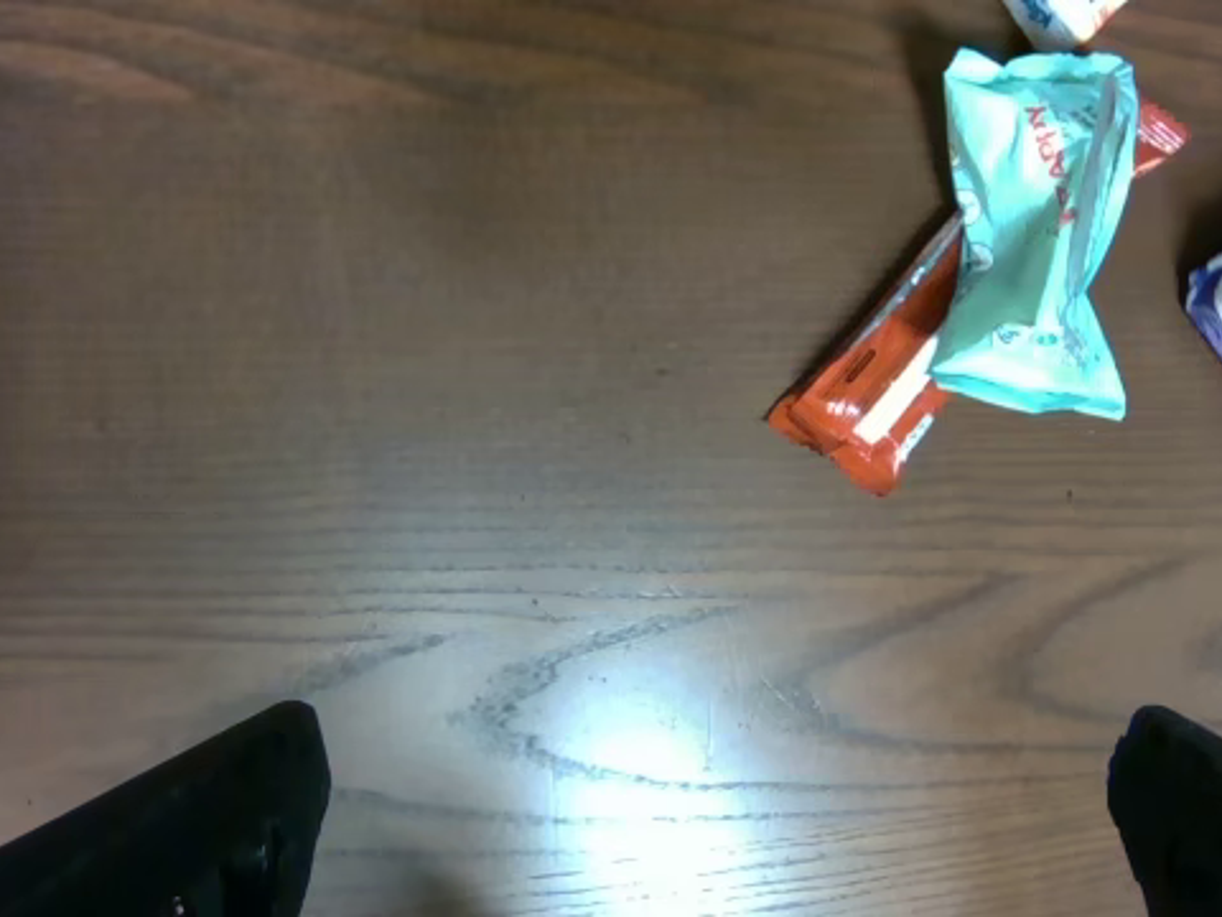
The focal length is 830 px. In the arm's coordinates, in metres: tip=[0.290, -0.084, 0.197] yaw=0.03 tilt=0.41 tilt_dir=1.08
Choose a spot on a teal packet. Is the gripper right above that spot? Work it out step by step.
Teal packet: pixel (1045, 110)
Going straight down, the gripper lands at: (586, 495)
Gap right in the image ≈ 0.140 m
Gap up in the image ≈ 0.128 m
Image right, in the arm's axes = (cos(yaw), sin(yaw)) = (cos(0.03), sin(0.03)) = (1.000, 0.030)
Image up, in the arm's axes = (-sin(yaw), cos(yaw)) = (-0.030, 1.000)
Move = gap right * image right + gap up * image up = 0.140 * (1.000, 0.030) + 0.128 * (-0.030, 1.000) = (0.136, 0.132) m
Goal = tip + move = (0.290, -0.084) + (0.136, 0.132) = (0.426, 0.048) m
Distance to move = sqrt(0.136^2 + 0.132^2) = 0.190 m
Lined up (within 0.02 m)? 0.190 >= 0.02, so no
